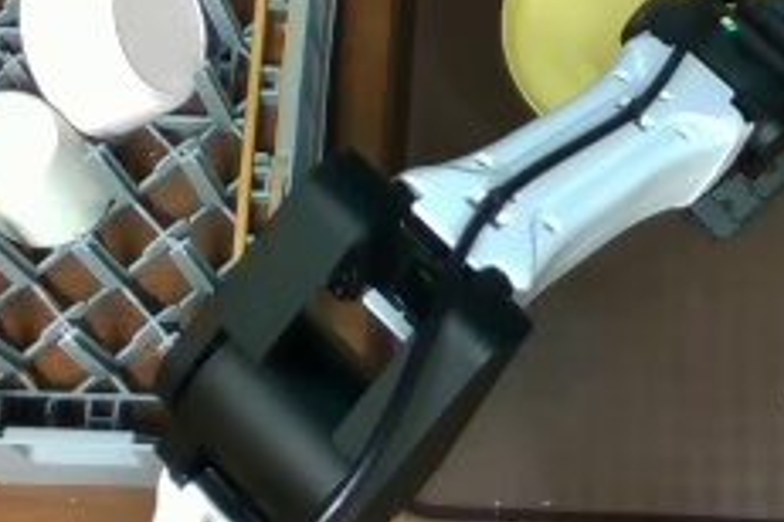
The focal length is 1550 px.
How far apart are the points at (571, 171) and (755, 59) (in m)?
0.131
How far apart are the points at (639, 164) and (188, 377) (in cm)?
18.4
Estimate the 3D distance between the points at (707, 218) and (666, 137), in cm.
24.0
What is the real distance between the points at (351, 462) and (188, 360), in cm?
7.0
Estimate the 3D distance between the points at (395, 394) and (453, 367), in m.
0.023
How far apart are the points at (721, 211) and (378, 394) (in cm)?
36.9
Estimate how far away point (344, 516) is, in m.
0.514
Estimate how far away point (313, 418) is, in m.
0.525
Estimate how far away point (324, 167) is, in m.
0.517
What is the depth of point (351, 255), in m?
0.551
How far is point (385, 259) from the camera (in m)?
0.539
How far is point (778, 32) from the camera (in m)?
0.720
